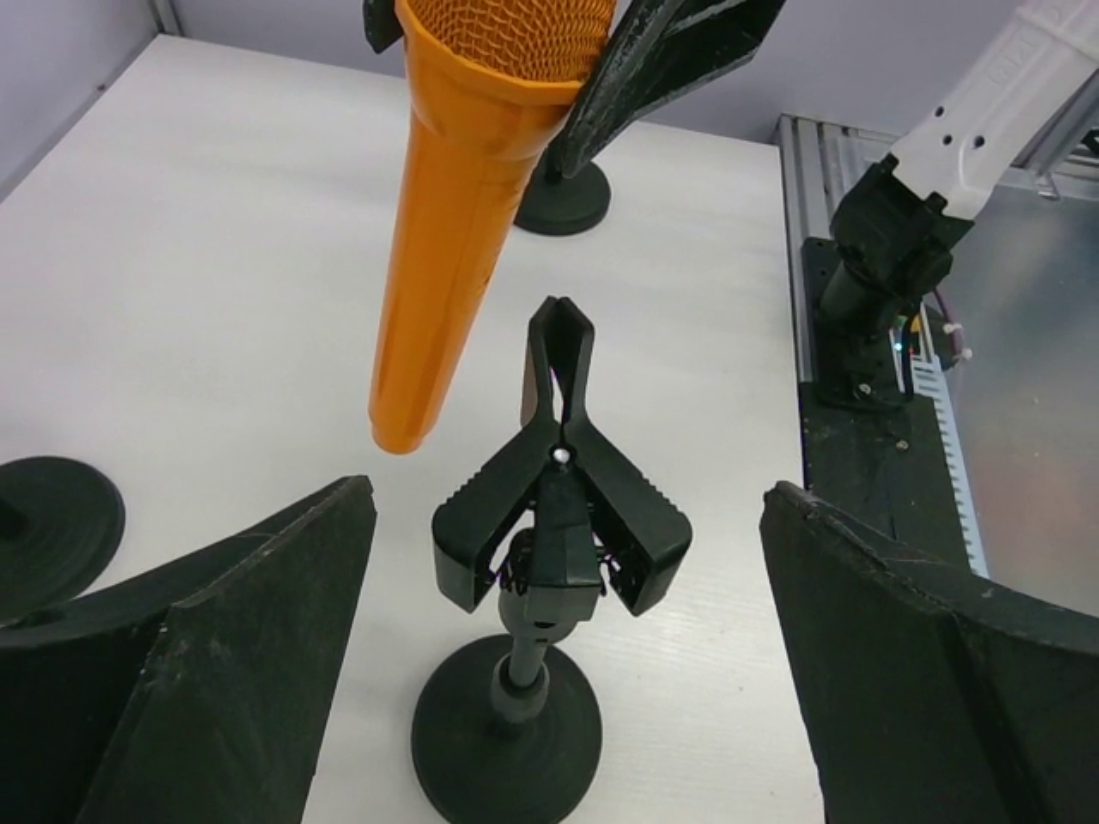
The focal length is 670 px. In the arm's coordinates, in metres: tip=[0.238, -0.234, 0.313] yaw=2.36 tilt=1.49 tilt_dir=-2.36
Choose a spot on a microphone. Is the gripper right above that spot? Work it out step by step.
Microphone: at (498, 67)
Spot straight below the gripper: (562, 499)
Offset right in the image ≈ -0.016 m
Offset up in the image ≈ 0.069 m
Image right, in the arm's axes = (cos(yaw), sin(yaw)) = (cos(2.36), sin(2.36)) = (-0.710, 0.704)
Image up, in the arm's axes = (-sin(yaw), cos(yaw)) = (-0.704, -0.710)
Move = offset right × image right + offset up × image up = -0.016 × (-0.710, 0.704) + 0.069 × (-0.704, -0.710) = (-0.037, -0.060) m
Goal = tip + move = (0.238, -0.234) + (-0.037, -0.060) = (0.201, -0.294) m
Distance to move = √((-0.037)² + (-0.060)²) = 0.070 m
Lined up (within 0.02 m)? 0.070 ≥ 0.02, so no
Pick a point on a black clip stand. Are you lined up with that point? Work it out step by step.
Black clip stand: at (528, 771)
Spot straight below the gripper: (562, 499)
Offset right in the image ≈ -0.003 m
Offset up in the image ≈ -0.020 m
Image right, in the arm's axes = (cos(yaw), sin(yaw)) = (cos(2.36), sin(2.36)) = (-0.710, 0.704)
Image up, in the arm's axes = (-sin(yaw), cos(yaw)) = (-0.704, -0.710)
Move = offset right × image right + offset up × image up = -0.003 × (-0.710, 0.704) + (-0.020) × (-0.704, -0.710) = (0.016, 0.012) m
Goal = tip + move = (0.238, -0.234) + (0.016, 0.012) = (0.254, -0.222) m
Distance to move = √(0.016² + 0.012²) = 0.02000 m
Lined up (within 0.02 m)? 0.02000 ≥ 0.02, so no
